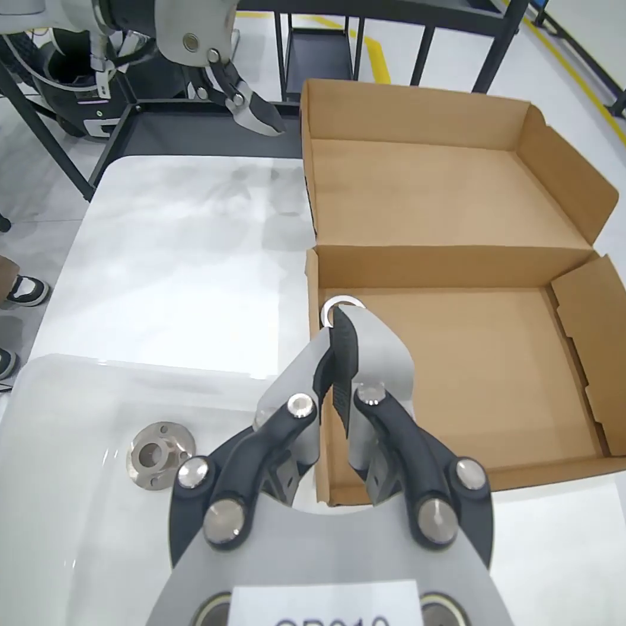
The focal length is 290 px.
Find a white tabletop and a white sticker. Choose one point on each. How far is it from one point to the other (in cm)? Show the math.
White tabletop: pixel (169, 266), depth ≈ 32.5 cm
White sticker: pixel (327, 605), depth ≈ 4.6 cm
Offset in the image plane ≈ 22.6 cm
Depth offset = 32.5 - 4.6 = 27.9 cm
Distance = sqrt(offset in the image plane^2 + depth offset^2) = sqrt(22.6^2 + 27.9^2) = 35.9 cm
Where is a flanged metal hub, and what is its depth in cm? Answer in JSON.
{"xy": [160, 453], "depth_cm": 23.9}
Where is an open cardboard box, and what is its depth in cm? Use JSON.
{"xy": [477, 367], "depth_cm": 30.1}
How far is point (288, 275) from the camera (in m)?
0.333
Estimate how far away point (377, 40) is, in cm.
179.2
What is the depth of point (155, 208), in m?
0.359
